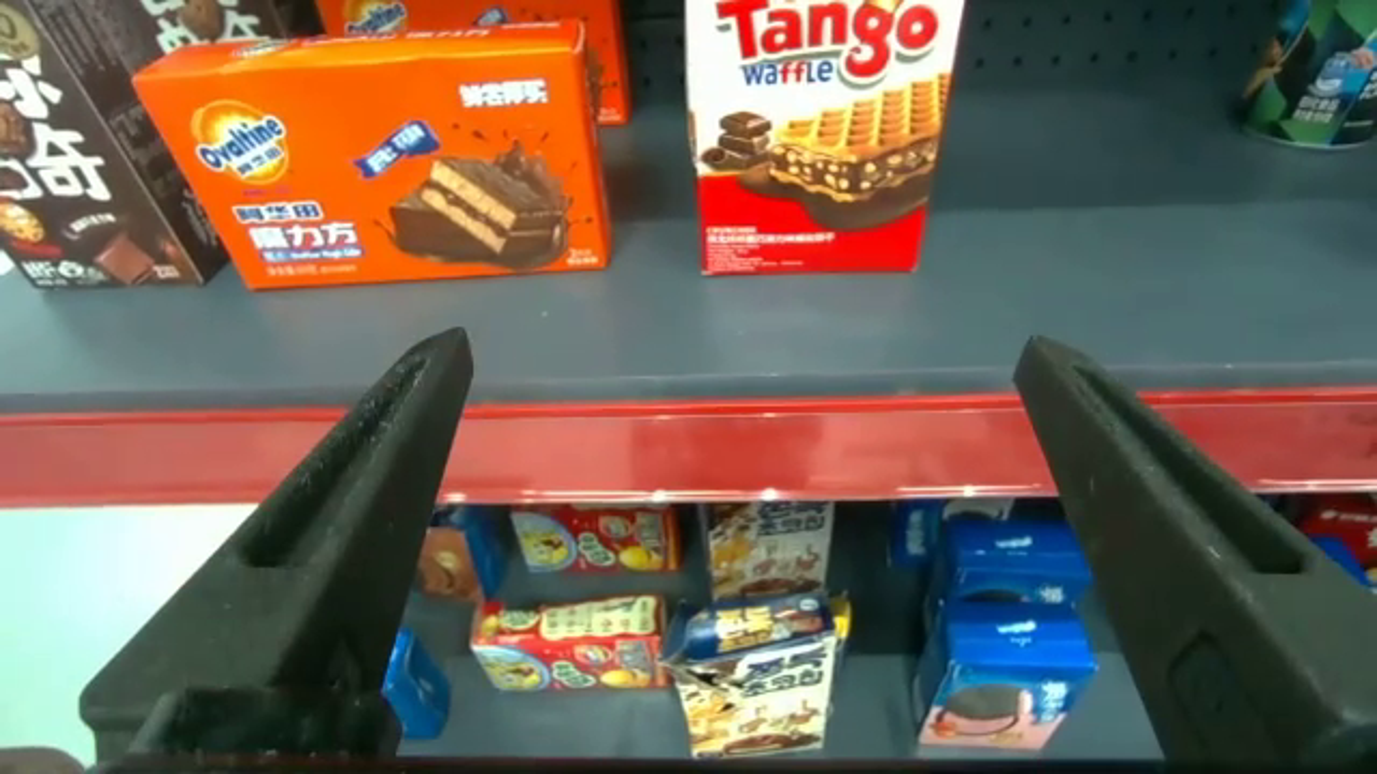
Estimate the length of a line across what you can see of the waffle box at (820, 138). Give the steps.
Real size ≈ 9.9 cm
Edges: (691, 138), (941, 138)
Apparent size = 941 − 691 = 250 px
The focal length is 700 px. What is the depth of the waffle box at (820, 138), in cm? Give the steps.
Distance from the camera = focal length × real size ÷ apparent size = 700 × 9.9 ÷ 250 = 27.7 cm
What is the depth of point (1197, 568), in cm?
7.8
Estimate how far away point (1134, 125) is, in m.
0.42
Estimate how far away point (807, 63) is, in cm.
26.0
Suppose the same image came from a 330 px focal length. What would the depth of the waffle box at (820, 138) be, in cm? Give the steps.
Distance from the camera = focal length × real size ÷ apparent size = 330 × 9.9 ÷ 250 = 13.1 cm
